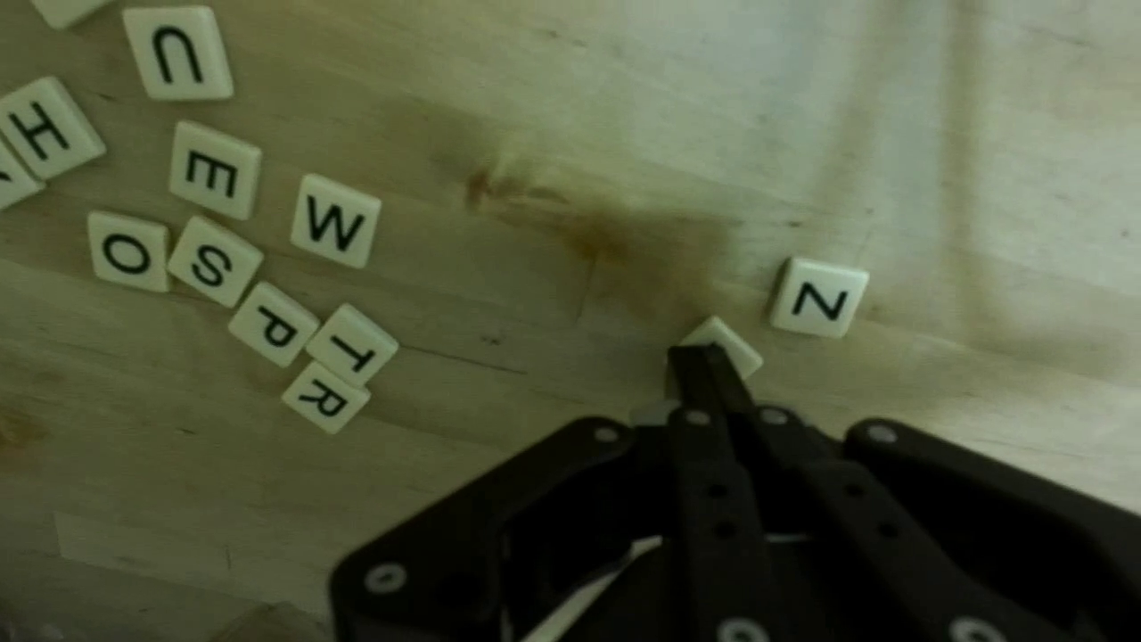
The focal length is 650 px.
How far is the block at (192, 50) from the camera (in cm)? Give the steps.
True size ≈ 2.0 cm
Edges: (136, 63), (223, 43)
Size in pixels = sqrt((223 - 136)^2 + (63 - 43)^2) = 89 px
Distance = focal length * true size / size in pixels = 650 * 2.0 / 89 = 14.6 cm
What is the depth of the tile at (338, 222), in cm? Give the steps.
True size ≈ 1.9 cm
Edges: (296, 208), (373, 234)
Size in pixels = sqrt((373 - 296)^2 + (234 - 208)^2) = 81 px
Distance = focal length * true size / size in pixels = 650 * 1.9 / 81 = 15.2 cm
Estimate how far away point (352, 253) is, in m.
0.161
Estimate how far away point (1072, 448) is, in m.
0.181
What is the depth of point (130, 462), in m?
0.206
